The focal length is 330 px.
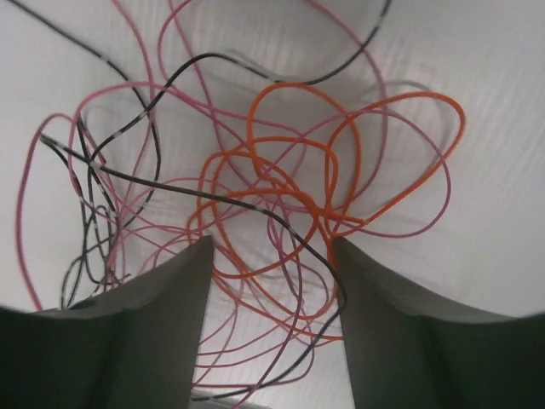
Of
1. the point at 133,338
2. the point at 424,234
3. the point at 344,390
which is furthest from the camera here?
the point at 344,390

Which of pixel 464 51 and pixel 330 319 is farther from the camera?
pixel 330 319

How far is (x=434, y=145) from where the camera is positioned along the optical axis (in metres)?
0.15

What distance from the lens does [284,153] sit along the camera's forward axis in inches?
6.14

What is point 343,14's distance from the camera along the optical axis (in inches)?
5.22

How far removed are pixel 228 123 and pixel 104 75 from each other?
60mm

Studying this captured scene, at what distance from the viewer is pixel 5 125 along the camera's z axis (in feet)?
0.54

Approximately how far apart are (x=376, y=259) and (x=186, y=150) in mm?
112

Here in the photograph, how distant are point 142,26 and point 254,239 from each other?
11.0 cm

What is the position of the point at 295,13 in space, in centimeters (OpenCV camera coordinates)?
(0.8, -7.8, 13.4)

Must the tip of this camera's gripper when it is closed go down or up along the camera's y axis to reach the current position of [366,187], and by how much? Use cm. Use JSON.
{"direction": "up", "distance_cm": 2.7}

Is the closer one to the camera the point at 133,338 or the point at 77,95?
the point at 133,338

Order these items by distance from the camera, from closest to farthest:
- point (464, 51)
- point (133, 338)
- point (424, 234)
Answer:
point (133, 338), point (464, 51), point (424, 234)

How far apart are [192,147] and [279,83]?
5.1 cm

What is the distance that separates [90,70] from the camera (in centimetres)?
14.9

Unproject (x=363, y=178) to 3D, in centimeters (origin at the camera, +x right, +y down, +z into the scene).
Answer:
(4.1, -1.3, 15.7)

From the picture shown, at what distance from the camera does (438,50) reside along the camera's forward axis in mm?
135

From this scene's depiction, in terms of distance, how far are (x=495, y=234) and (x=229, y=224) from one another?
0.437 ft

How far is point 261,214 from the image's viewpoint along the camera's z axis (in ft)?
0.56

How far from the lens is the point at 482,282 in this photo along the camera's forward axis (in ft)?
0.57

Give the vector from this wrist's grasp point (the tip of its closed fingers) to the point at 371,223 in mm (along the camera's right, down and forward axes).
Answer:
(49, -9, 17)

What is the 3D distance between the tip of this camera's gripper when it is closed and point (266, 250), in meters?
0.03

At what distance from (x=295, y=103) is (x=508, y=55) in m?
0.09

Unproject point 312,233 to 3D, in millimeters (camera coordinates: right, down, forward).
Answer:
(19, 14, 170)

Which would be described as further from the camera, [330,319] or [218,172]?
[330,319]

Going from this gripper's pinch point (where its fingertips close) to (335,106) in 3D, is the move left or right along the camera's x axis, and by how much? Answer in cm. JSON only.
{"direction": "right", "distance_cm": 2.7}

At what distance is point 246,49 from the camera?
0.461 ft
